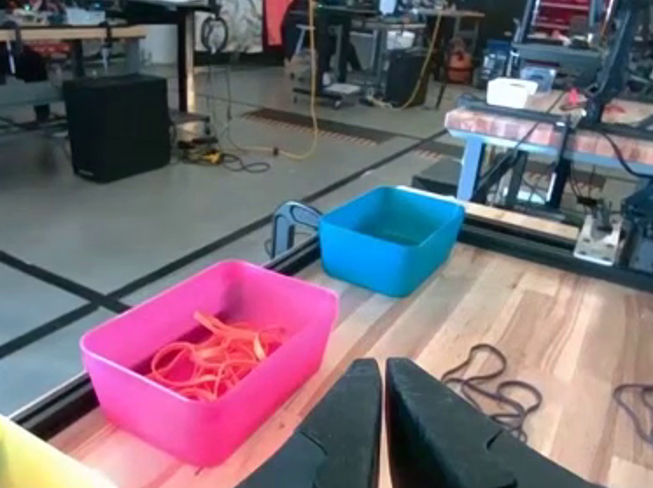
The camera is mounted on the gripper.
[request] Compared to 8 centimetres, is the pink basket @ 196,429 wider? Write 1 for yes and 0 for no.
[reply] 1
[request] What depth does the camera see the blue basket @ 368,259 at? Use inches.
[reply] 24.9 inches
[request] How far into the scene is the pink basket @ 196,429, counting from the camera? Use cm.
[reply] 36.8 centimetres
